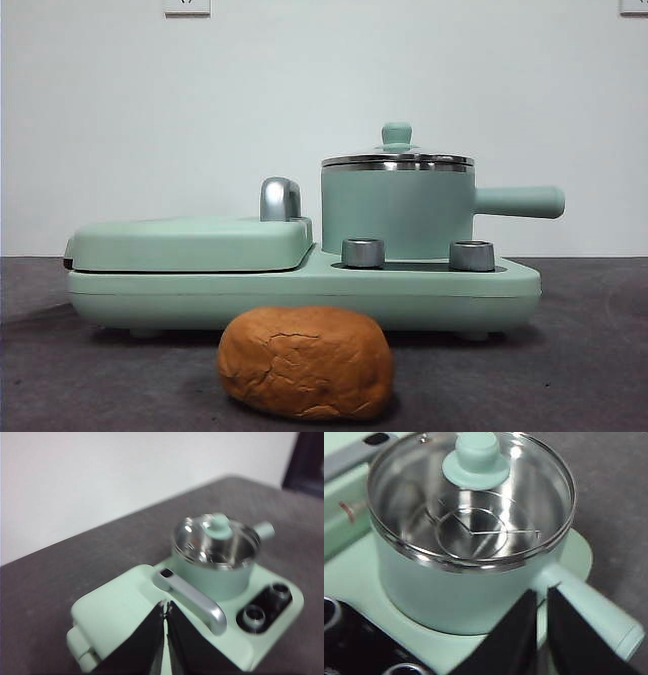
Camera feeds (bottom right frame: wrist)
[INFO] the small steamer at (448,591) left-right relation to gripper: left
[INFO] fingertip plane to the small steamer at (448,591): 15.3 cm
